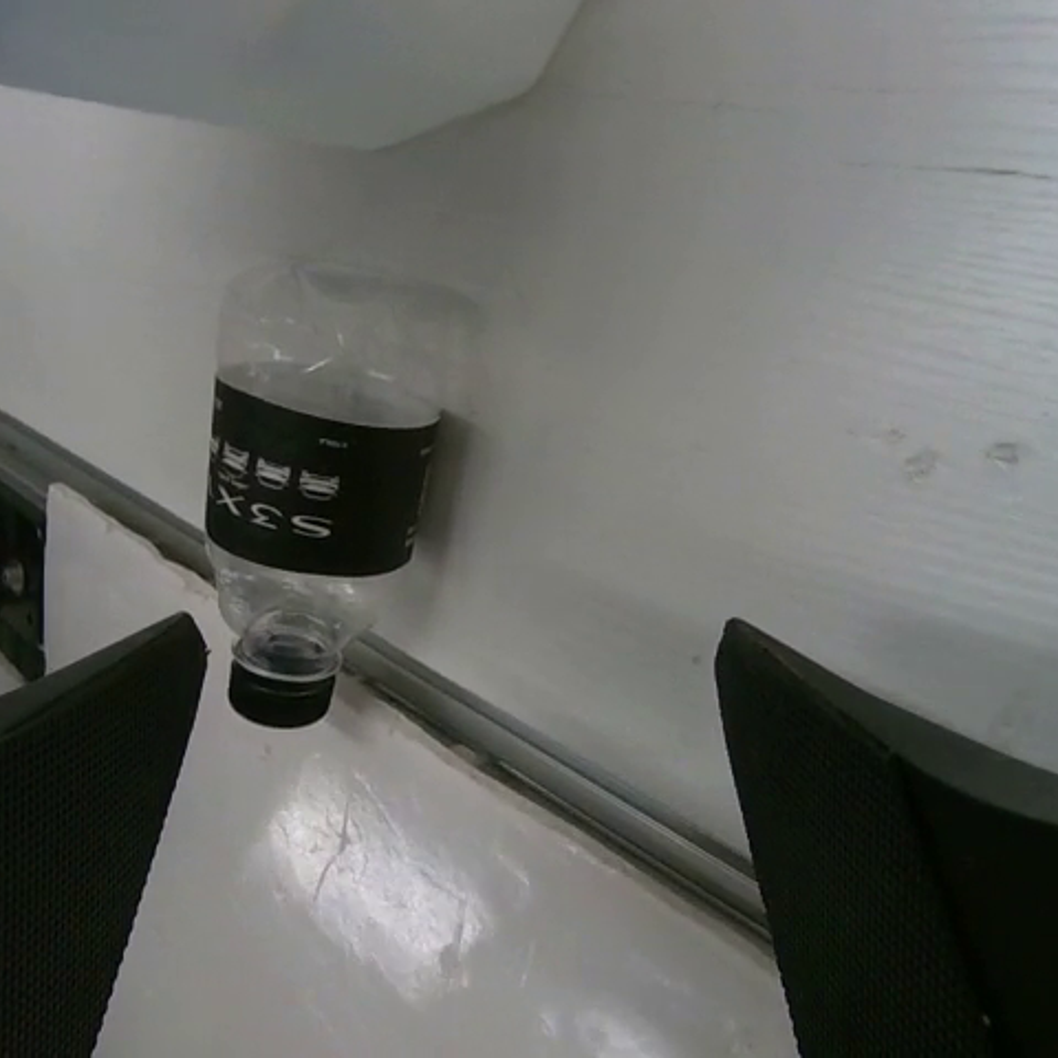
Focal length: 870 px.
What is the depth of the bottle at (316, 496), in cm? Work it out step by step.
Real size: about 5.5 cm
Endpoints: (211, 470), (416, 522)
Size in the image = sqrt((416 - 211)^2 + (522 - 470)^2) = 211 px
Depth = focal length * real size / size in the image = 870 * 5.5 / 211 = 22.7 cm
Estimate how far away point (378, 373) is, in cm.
21.4
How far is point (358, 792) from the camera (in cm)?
28.6
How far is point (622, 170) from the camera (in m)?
0.199
